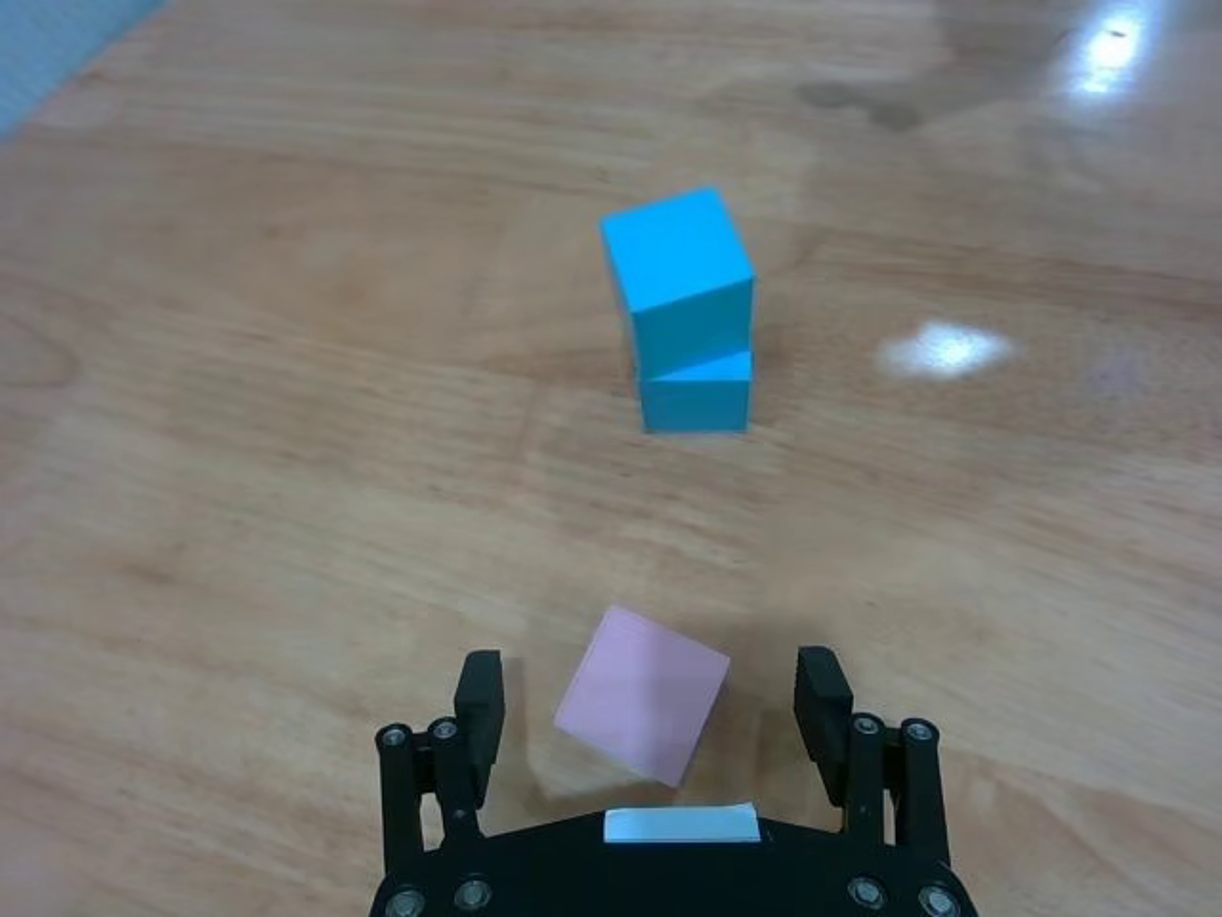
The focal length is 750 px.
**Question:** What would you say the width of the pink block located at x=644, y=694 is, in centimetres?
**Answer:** 3 cm

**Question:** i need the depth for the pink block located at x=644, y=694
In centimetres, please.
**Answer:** 17 cm

